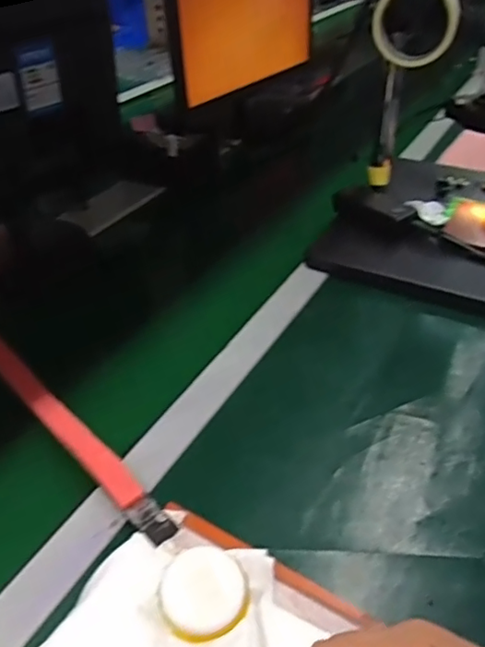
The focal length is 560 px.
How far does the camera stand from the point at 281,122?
3.932 ft

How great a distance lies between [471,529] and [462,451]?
0.071 meters

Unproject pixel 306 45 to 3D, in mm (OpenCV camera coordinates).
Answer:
(133, -575, 1160)

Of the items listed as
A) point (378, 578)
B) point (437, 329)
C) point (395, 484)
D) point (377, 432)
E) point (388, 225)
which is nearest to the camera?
point (378, 578)

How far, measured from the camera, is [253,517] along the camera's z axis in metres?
0.462

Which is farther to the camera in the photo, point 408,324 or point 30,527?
point 408,324

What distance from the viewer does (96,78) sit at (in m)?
0.718

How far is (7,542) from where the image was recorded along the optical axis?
48.1 cm

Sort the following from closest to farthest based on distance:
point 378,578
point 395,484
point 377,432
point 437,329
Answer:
point 378,578 → point 395,484 → point 377,432 → point 437,329

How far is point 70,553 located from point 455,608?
282 millimetres

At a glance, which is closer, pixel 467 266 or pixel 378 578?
pixel 378 578

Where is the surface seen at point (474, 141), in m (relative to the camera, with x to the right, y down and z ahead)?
(0.359, -0.281, 0.867)

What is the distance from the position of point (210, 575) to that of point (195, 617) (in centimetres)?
2.6

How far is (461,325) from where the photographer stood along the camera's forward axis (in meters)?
0.641

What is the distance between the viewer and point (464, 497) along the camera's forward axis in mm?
459

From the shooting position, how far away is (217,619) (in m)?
0.356

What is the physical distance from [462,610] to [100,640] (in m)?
0.243

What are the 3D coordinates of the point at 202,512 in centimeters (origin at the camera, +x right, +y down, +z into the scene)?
(-3.3, 15.5, 46.5)

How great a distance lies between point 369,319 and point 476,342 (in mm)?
119

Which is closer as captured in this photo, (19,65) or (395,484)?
(395,484)

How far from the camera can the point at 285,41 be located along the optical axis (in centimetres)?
117.0

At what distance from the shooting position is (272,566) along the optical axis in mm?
390

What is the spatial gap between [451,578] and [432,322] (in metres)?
0.308
